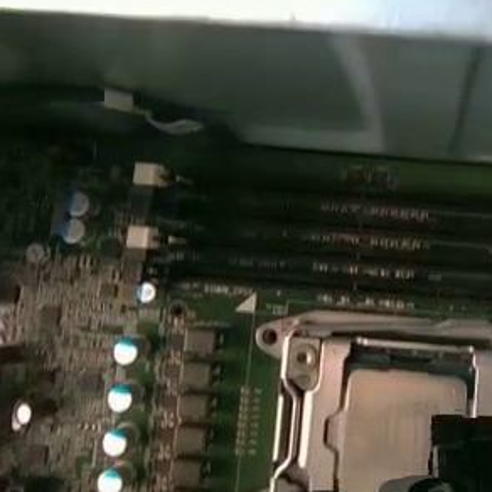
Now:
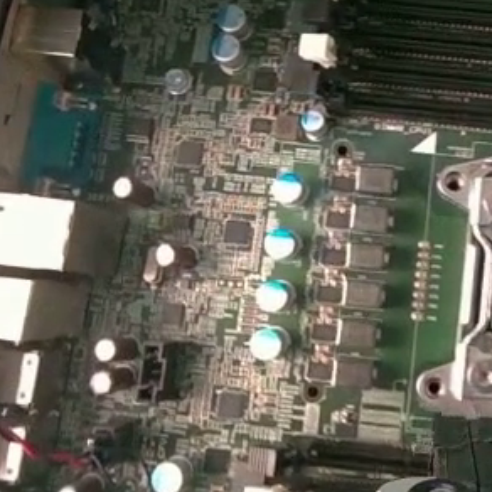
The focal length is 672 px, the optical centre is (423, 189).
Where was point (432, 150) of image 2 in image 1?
[252, 309]
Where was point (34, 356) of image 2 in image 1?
out of view
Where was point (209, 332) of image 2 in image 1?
[69, 468]
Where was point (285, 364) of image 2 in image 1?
out of view
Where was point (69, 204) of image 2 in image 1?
out of view
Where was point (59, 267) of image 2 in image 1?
out of view
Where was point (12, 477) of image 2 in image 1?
out of view
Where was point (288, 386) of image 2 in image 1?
out of view
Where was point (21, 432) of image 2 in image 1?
out of view
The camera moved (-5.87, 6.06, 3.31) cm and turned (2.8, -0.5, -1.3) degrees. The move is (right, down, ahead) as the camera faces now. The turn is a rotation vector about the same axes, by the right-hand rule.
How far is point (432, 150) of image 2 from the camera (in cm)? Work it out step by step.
In image 1: (252, 309)
Lens distortion: small
With the camera's turn undone = (252, 309) rotated by (-2.8, 0.5, 1.3) degrees = (254, 339)
Shift in y = 339 - 150 = 189 px
Pixels from centre = 339 - 189 = 150 px
Depth = (focal length * move down - pixels from centre * move ahead) / shift = (672 * 6.06 - 150 * 3.31) / 189 = (4072.32 - 496.5) / 189 = 3575.82 / 189 = 18.9 cm
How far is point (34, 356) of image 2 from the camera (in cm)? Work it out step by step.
In image 1: out of view, so can't triangulate
Depth ~ 16.4 cm
